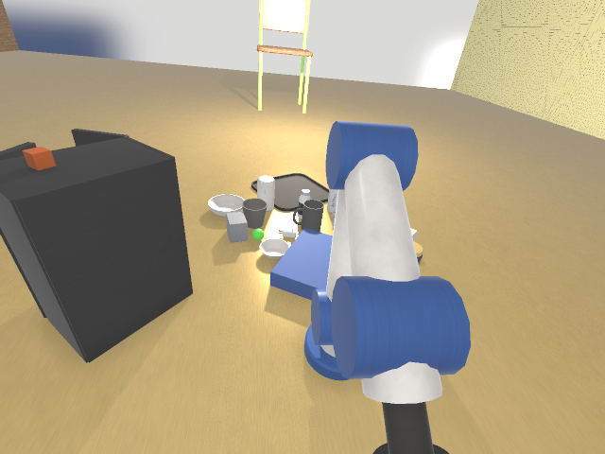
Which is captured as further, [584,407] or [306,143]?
[306,143]

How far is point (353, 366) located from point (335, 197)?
897 mm

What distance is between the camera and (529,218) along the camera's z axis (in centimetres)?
132.4

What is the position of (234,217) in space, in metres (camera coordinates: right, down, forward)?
(-0.216, -0.032, 0.978)

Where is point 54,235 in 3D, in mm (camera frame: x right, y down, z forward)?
(-378, 12, 465)

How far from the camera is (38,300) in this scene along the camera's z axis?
638 mm

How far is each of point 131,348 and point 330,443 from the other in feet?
1.43

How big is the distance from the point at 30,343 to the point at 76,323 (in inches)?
7.10

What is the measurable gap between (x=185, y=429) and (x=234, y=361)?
0.14m

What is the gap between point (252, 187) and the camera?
131.3cm

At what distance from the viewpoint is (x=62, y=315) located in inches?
21.06

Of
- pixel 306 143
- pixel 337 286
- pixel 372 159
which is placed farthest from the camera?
pixel 306 143

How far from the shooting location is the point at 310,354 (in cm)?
62.8

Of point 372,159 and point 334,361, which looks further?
point 334,361

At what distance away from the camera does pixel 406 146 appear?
455 millimetres

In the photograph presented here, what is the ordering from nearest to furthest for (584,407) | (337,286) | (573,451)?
(337,286)
(573,451)
(584,407)

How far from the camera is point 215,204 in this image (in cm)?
114.0

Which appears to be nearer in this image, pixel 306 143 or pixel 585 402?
pixel 585 402

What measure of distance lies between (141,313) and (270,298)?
0.30m

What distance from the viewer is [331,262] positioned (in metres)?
0.56

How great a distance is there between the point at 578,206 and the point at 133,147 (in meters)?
1.89

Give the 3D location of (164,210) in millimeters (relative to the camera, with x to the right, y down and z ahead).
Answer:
(-278, -33, 613)

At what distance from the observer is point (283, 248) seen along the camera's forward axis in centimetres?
96.1
